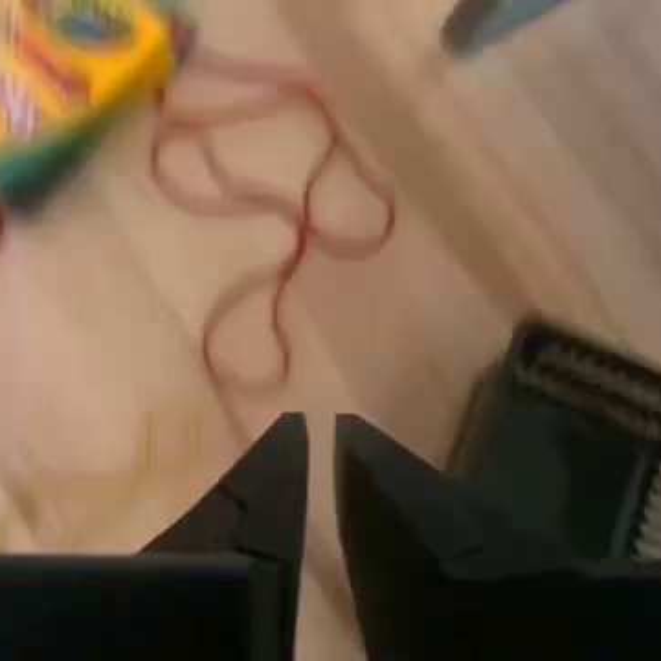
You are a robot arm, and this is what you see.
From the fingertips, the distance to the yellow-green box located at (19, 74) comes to 19.5cm.
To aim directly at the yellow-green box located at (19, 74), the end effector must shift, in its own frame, up.
